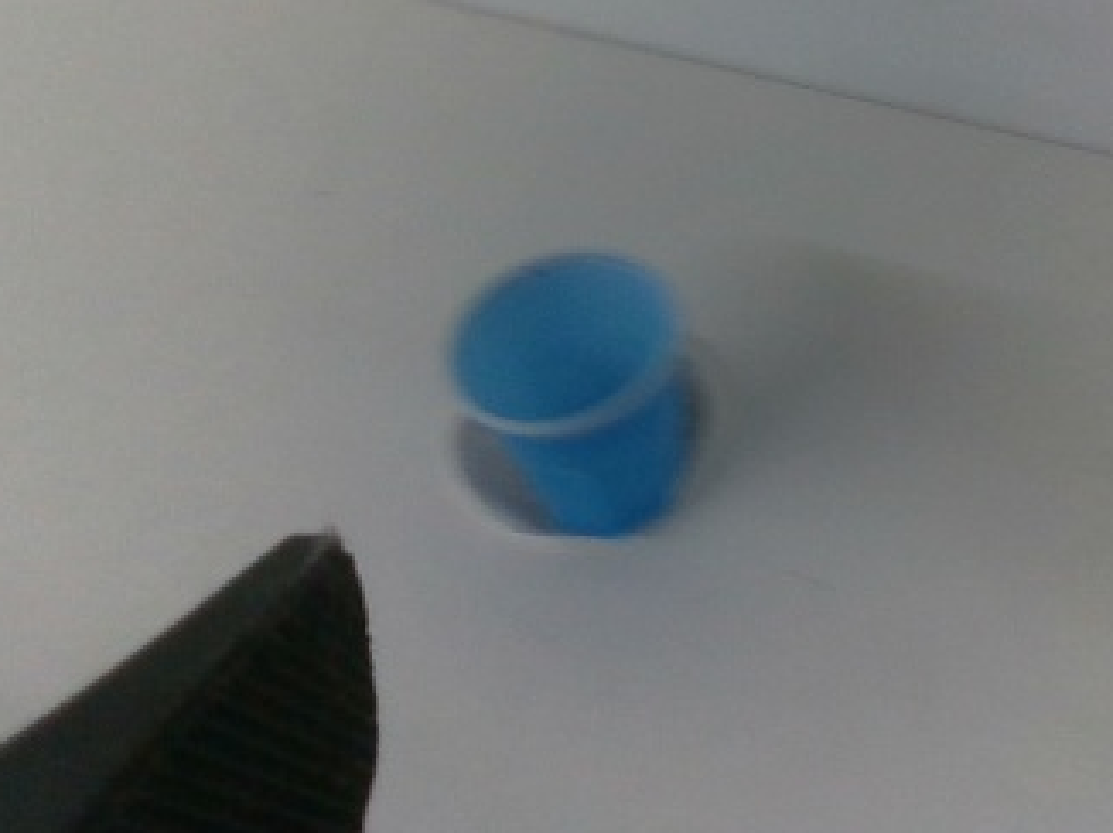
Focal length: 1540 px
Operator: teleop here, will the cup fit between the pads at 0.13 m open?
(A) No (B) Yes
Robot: (B)
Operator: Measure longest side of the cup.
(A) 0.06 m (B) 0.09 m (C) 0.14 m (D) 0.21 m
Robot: (B)
